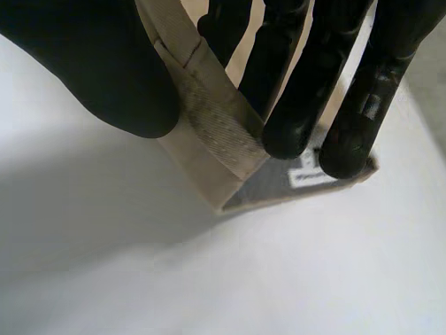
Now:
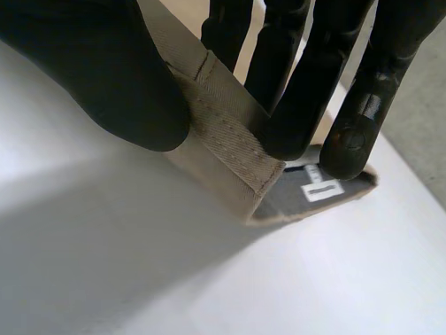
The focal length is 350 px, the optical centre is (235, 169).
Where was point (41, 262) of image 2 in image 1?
[157, 166]
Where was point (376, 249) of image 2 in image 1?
[392, 226]
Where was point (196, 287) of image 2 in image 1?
[248, 210]
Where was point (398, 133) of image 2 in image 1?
[445, 133]
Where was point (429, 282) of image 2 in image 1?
[433, 266]
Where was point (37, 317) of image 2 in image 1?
[154, 198]
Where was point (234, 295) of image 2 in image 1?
[273, 223]
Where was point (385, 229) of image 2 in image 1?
[405, 213]
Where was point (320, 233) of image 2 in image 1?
[347, 200]
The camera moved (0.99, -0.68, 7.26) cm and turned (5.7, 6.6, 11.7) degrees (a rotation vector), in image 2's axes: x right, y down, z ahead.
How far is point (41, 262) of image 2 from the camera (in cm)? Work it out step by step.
In image 1: (157, 166)
Lens distortion: small
With the camera's turn undone = (157, 166) rotated by (-5.7, -6.6, -11.7) degrees = (118, 222)
Disparity in x = 118 − 41 = 77 px
Pixels from centre = 118 − 235 = -117 px
Depth = (focal length × move right − pixels from centre × move ahead) ÷ disparity = (350 × 0.99 − (-117) × 7.26) ÷ 77 = (346.5 − (-849.42)) ÷ 77 = 1195.92 ÷ 77 = 15.5 cm
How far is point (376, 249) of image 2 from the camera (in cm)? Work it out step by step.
In image 1: (392, 226)
Lens distortion: small
With the camera's turn undone = (392, 226) rotated by (-5.7, -6.6, -11.7) degrees = (359, 230)
Disparity in y = 230 − 249 = -19 px
Pixels from centre = 230 − 169 = 61 px
Depth = (focal length × move down − pixels from centre × move ahead) ÷ disparity = (350 × (-0.68) − 61 × 7.26) ÷ (-19) = (-238 − 442.86) ÷ (-19) = -680.86 ÷ (-19) = 35.8 cm
